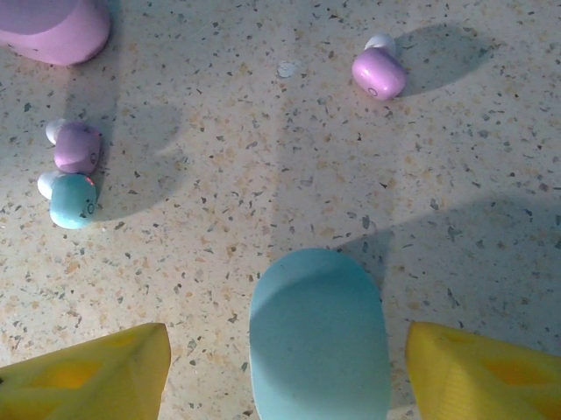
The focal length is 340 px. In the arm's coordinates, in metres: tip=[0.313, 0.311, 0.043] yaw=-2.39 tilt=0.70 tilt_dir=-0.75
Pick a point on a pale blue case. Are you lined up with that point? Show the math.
Pale blue case: at (317, 298)
Spot straight below the gripper: (287, 338)
Gap right in the image ≈ 0.009 m
Gap up in the image ≈ 0.011 m
Image right, in the arm's axes = (cos(yaw), sin(yaw)) = (cos(-2.39), sin(-2.39)) = (-0.731, -0.683)
Image up, in the arm's axes = (-sin(yaw), cos(yaw)) = (0.683, -0.731)
Move = gap right * image right + gap up * image up = 0.009 * (-0.731, -0.683) + 0.011 * (0.683, -0.731) = (0.001, -0.014) m
New position = tip + move = (0.313, 0.311) + (0.001, -0.014) = (0.314, 0.297) m
Length of the move = sqrt(0.001^2 + (-0.014)^2) = 0.014 m
Lined up (within 0.02 m)? 0.014 < 0.02, so yes
